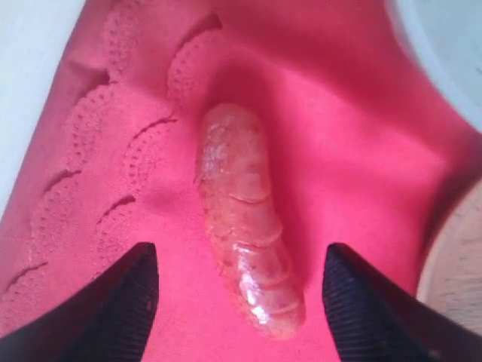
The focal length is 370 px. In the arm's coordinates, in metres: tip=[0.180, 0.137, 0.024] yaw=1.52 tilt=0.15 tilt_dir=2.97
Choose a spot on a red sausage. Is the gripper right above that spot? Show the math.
Red sausage: at (243, 225)
Going straight down, the gripper lands at: (242, 253)
Offset right in the image ≈ -0.001 m
Offset up in the image ≈ 0.011 m
Image right, in the arm's axes = (cos(yaw), sin(yaw)) = (cos(1.52), sin(1.52)) = (0.051, 0.999)
Image up, in the arm's axes = (-sin(yaw), cos(yaw)) = (-0.999, 0.051)
Move = offset right × image right + offset up × image up = -0.001 × (0.051, 0.999) + 0.011 × (-0.999, 0.051) = (-0.011, 0.000) m
Goal = tip + move = (0.180, 0.137) + (-0.011, 0.000) = (0.169, 0.137) m
Distance to move = √((-0.011)² + 0.000²) = 0.011 m
Lined up (within 0.02 m)? 0.011 < 0.02, so yes
